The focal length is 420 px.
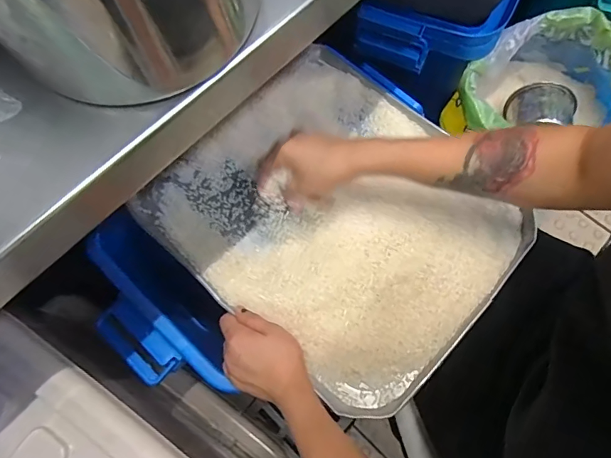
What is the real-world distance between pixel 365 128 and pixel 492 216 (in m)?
0.210

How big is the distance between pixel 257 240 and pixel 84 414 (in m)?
0.255

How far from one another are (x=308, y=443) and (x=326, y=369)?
11.1 cm

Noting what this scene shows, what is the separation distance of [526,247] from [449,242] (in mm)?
98

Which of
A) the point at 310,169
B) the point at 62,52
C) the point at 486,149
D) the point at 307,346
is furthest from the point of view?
the point at 307,346

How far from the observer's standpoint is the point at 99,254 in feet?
1.830

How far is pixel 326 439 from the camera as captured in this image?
389 mm

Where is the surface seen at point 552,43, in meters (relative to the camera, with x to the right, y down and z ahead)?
(0.435, -0.328, 0.714)

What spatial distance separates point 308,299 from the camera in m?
0.500

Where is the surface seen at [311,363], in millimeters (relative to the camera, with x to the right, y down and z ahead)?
(8, 158, 500)

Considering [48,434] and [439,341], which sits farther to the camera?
[439,341]

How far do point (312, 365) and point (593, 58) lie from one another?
2.333 feet

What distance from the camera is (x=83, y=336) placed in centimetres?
72.6

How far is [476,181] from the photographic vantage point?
397 mm

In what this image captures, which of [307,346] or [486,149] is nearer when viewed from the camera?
[486,149]

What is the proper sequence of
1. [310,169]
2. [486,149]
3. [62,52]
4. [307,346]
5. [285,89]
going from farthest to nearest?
[285,89], [307,346], [310,169], [486,149], [62,52]

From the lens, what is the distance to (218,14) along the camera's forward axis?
30.0 centimetres

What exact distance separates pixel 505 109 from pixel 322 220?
0.463 m

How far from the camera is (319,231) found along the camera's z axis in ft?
1.722

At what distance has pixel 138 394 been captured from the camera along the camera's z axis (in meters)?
0.613

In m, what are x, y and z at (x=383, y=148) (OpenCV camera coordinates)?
(0.079, -0.080, 0.421)

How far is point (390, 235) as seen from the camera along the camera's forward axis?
1.655ft

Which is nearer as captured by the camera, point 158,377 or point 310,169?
point 310,169
